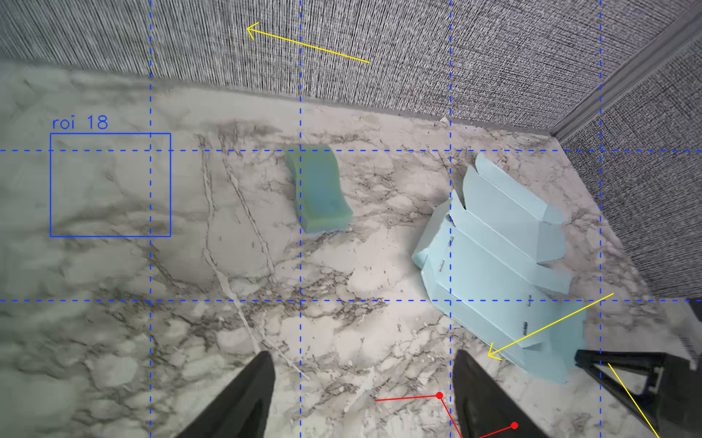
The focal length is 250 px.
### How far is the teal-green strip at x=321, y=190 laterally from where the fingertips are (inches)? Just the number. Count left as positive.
1.8

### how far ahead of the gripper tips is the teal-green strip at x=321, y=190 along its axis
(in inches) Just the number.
9.1

